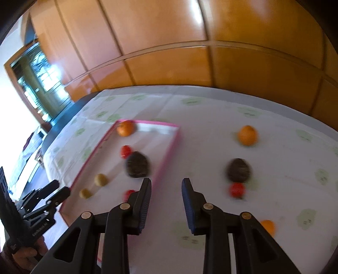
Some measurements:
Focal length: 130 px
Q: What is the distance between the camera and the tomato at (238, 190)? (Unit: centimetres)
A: The tomato at (238, 190) lies at roughly 17.0 centimetres from the camera.
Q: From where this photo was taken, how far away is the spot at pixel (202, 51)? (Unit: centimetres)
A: The camera is separated from the spot at pixel (202, 51) by 31.5 centimetres.
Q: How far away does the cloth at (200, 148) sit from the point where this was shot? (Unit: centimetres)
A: The distance between the lens and the cloth at (200, 148) is 25.6 centimetres.
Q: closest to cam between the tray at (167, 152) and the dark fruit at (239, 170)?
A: Out of the tray at (167, 152) and the dark fruit at (239, 170), closest to the camera is the dark fruit.
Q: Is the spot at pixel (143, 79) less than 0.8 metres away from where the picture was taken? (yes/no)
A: Yes.
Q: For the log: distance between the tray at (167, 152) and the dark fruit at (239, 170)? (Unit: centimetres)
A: The vector from the tray at (167, 152) to the dark fruit at (239, 170) has a length of 12.8 centimetres.
